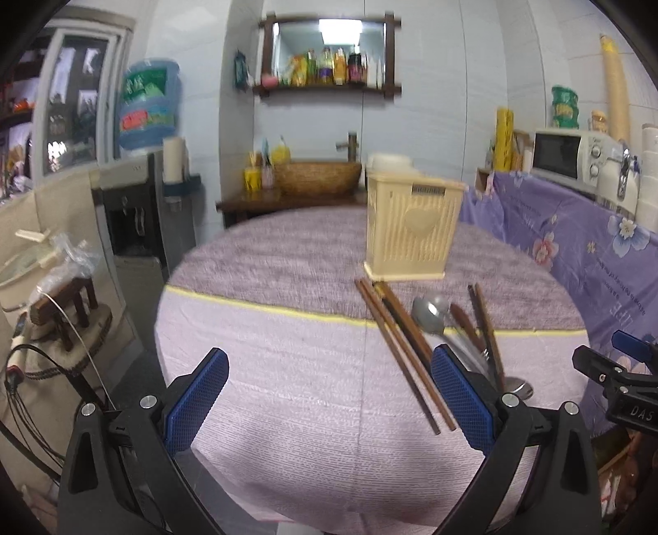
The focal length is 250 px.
### Pixel x=519, y=274 is how far from the camera? Give it in cm. Use a full sentence.
From the lens, pixel x=519, y=274 is about 40.3cm away.

### How far away from the viewer does pixel x=496, y=186 sit? Give it in cm. Use a full sentence.
The depth of pixel x=496, y=186 is 98.9cm.

### Which object lies further away from the lens, pixel x=189, y=275 or pixel x=359, y=114? Use a full sentence.
Between pixel x=359, y=114 and pixel x=189, y=275, the one that lies farther from the camera is pixel x=359, y=114.

### Is the distance from the camera to pixel x=398, y=118 smaller than the distance from the camera to pixel x=416, y=416?
No

